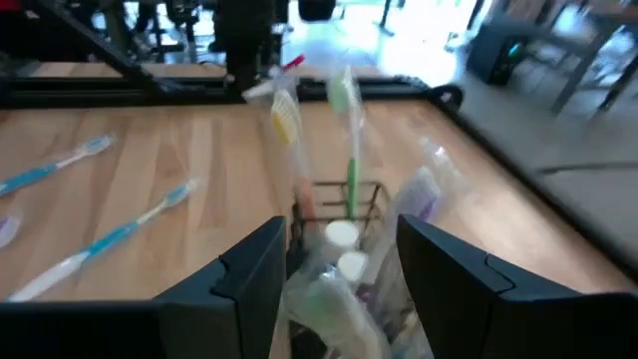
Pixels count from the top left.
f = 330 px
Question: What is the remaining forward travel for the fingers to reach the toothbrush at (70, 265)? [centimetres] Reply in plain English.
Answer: Roughly 14.3 cm ahead of the tips.

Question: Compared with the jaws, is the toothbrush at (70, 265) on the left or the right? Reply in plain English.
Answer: Left, judging by the image.

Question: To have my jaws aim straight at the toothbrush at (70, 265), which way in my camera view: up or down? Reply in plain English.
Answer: Go down to aim at the toothbrush at (70, 265).

